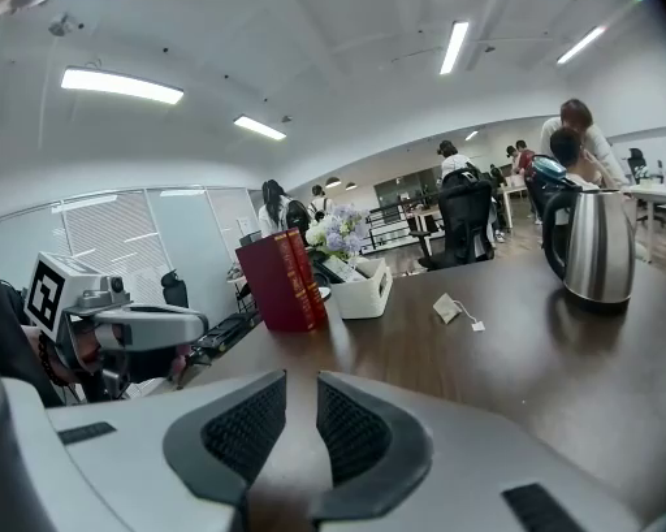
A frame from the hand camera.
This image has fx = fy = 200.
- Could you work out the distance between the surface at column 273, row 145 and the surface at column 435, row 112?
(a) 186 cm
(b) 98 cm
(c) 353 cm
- c
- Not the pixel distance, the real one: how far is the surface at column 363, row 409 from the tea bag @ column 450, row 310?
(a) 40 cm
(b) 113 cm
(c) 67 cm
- a
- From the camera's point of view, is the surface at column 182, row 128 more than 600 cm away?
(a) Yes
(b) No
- b
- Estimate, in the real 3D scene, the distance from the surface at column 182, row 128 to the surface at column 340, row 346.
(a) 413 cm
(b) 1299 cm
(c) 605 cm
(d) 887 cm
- a
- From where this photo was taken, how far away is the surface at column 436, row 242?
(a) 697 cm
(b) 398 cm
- b
